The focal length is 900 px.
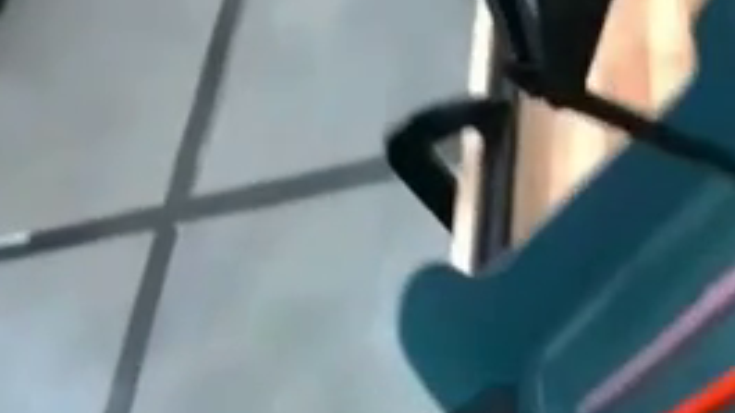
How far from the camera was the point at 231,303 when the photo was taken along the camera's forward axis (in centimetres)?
210.9

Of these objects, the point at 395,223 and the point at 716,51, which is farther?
the point at 395,223

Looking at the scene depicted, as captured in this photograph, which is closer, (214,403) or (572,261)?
(572,261)

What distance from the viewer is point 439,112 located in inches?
24.66

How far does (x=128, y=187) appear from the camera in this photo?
2570 mm

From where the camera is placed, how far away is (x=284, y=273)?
2.068 m

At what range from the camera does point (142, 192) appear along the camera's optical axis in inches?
99.09

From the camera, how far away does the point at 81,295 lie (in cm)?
243.0

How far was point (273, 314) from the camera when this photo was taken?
2.017 m

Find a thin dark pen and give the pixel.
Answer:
[653,131]

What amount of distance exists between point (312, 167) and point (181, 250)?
0.382 metres

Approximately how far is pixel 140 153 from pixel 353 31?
0.681 m

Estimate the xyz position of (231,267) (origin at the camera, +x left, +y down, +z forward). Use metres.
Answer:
(0.298, 0.144, 2.177)

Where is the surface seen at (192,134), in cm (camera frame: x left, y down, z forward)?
(43.9, -18.4, 253.8)

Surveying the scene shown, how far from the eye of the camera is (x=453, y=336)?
0.472m

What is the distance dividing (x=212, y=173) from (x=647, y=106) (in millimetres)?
1902

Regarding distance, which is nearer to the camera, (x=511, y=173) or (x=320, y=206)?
(x=511, y=173)

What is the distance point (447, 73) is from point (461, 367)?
170.2 cm
